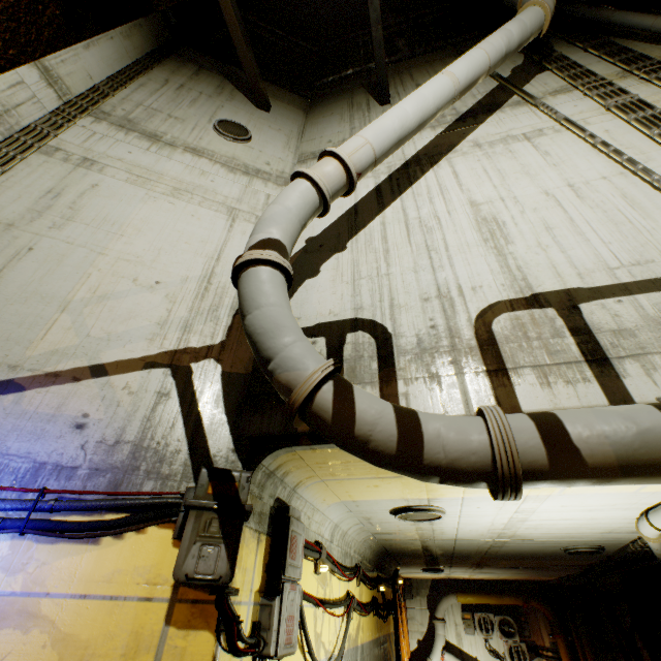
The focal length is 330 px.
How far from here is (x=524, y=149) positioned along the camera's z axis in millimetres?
5500

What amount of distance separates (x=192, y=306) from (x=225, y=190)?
281 cm

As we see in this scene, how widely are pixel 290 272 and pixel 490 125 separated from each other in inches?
220

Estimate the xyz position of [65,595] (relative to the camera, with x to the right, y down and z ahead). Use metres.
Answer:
(-1.89, 1.89, 2.36)

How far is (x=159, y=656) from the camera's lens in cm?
234

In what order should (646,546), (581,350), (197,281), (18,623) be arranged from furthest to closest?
(646,546) > (197,281) > (581,350) > (18,623)

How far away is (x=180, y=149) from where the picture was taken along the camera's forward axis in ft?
20.4

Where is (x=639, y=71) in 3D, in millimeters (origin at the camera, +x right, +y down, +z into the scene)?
(5539, -4633, 5918)

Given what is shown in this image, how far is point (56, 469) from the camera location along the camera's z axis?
2.76 metres

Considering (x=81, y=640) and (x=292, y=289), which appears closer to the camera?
(x=81, y=640)

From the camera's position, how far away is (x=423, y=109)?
4.76m

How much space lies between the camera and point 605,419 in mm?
2158

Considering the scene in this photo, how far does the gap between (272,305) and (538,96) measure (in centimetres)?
734

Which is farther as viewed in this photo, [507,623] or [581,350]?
[507,623]

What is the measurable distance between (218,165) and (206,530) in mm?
6148

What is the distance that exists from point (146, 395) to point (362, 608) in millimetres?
6554

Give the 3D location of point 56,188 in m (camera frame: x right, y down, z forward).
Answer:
(-3.80, -1.97, 4.58)

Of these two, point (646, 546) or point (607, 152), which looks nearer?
point (607, 152)

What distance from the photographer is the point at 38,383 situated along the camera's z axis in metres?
3.09

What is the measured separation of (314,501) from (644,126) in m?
7.21

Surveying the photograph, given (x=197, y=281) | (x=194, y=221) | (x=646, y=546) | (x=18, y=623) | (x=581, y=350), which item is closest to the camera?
(x=18, y=623)

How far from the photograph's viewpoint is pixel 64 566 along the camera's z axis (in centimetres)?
244

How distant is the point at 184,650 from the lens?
2.40 meters
